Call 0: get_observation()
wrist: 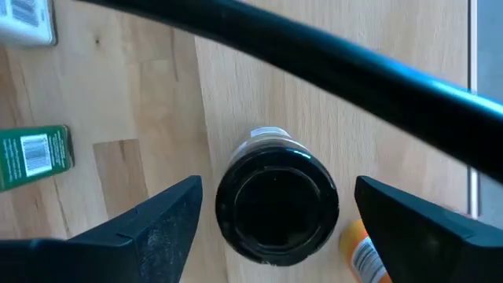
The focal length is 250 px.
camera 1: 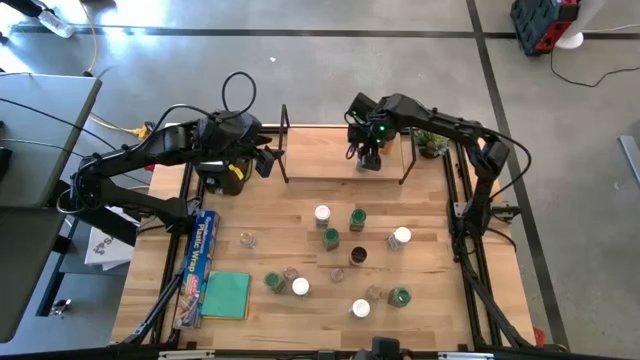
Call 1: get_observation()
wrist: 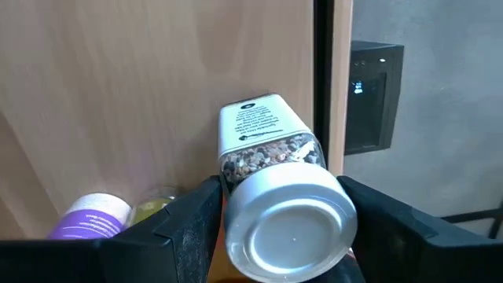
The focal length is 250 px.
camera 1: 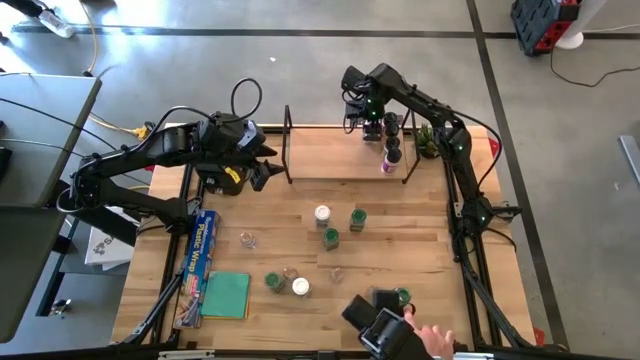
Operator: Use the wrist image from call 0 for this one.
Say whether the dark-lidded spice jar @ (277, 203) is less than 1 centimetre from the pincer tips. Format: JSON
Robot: {"estimate": false}
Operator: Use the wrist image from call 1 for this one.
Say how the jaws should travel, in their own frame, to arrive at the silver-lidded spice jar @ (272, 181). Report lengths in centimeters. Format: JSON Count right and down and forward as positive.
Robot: {"right_cm": -0.6, "down_cm": -1.6, "forward_cm": -2.5}
